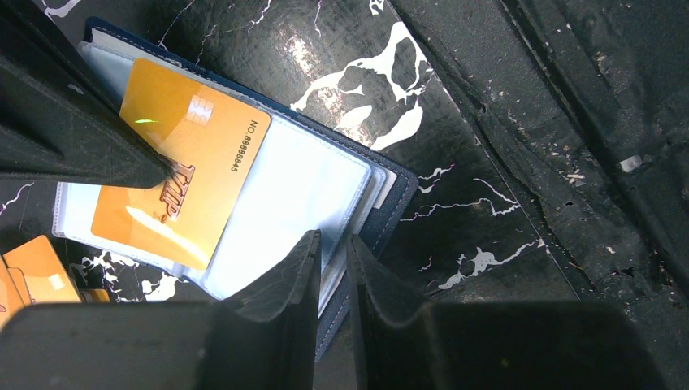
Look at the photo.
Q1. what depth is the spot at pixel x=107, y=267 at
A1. 201 millimetres, roughly.

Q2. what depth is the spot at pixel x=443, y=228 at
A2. 145 millimetres, roughly.

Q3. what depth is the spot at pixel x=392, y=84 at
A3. 137 millimetres, roughly.

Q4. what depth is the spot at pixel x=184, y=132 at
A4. 142 millimetres, roughly.

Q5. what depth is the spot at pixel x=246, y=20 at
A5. 147 millimetres, roughly.

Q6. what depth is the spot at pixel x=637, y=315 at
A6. 141 millimetres, roughly.

